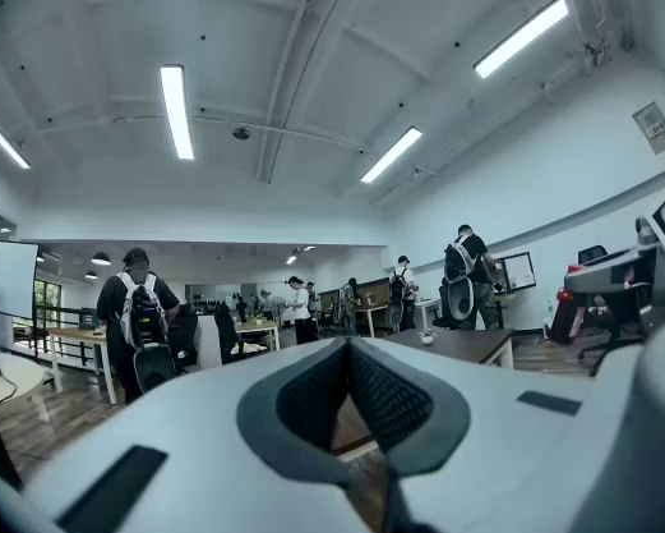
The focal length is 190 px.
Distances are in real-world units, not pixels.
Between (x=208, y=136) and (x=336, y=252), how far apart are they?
14.893 ft

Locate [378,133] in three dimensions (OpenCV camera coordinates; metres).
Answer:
(0.693, -2.052, 2.516)

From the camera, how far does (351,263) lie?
6.128 meters

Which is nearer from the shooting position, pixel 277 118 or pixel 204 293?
pixel 277 118

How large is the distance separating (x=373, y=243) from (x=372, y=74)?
3.156m

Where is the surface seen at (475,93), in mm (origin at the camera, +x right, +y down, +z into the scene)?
(1874, -2247, 1553)

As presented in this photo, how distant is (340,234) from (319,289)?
2.527 metres

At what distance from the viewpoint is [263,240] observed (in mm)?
3242

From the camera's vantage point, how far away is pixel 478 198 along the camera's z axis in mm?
2489

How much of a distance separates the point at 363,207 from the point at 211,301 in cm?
485.5

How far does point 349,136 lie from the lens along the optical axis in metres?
2.572

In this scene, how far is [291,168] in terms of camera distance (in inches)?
127.99

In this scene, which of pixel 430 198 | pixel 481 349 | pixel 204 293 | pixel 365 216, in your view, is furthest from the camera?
pixel 204 293

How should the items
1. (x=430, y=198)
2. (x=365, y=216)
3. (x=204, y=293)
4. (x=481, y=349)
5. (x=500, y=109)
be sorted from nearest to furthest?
1. (x=481, y=349)
2. (x=500, y=109)
3. (x=430, y=198)
4. (x=365, y=216)
5. (x=204, y=293)

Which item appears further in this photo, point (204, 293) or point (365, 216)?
point (204, 293)

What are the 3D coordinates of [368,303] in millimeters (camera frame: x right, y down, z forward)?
(1043, 1106, 5623)

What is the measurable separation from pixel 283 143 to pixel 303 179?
1.157 m

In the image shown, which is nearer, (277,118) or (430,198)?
(277,118)

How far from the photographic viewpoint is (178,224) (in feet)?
8.784

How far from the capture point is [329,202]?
3914 mm

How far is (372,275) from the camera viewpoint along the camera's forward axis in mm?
5575

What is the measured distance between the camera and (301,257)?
19.220ft

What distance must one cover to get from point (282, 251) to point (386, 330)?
3.732 m
